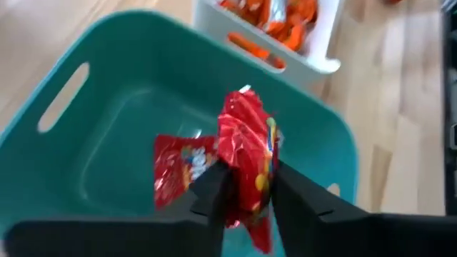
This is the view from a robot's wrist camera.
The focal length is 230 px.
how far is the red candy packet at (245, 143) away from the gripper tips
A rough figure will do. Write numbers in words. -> Two centimetres
